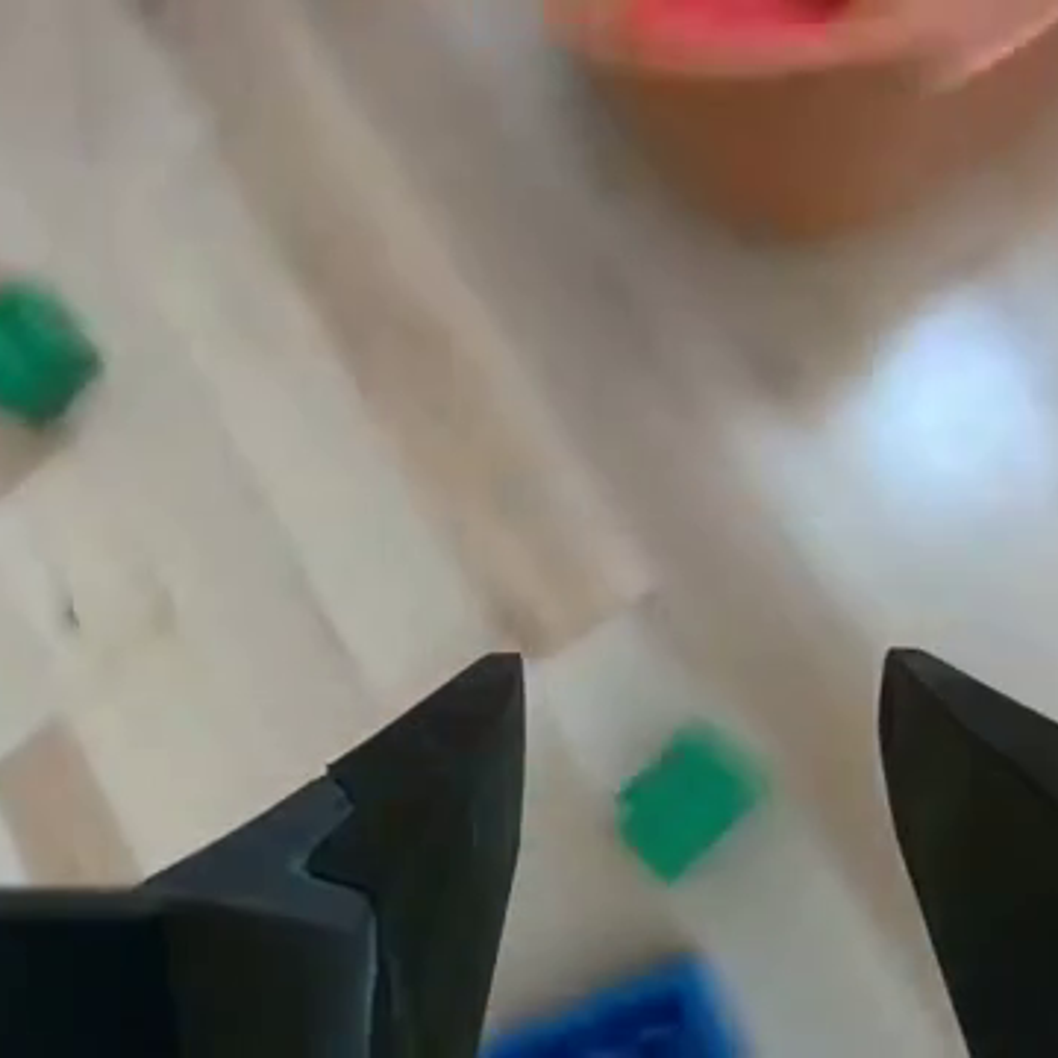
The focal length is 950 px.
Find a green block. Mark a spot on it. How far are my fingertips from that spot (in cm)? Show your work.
Where the fingertips would meet: pixel (691, 700), depth: about 10.9 cm
Green block: pixel (686, 800), depth: about 23.1 cm
Ahead = object depth - fingertip depth = 23.1 - 10.9 = 12.2 cm
Right of the fingertips: about 1.1 cm
Down from the fingertips: about 4.5 cm
Total distance = sqrt(ahead^2 + right^2 + down^2) = sqrt(12.2^2 + 1.1^2 + 4.5^2) = 13.0 cm
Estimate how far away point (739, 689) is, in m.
0.245
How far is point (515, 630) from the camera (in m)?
0.261
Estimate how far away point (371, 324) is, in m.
0.277
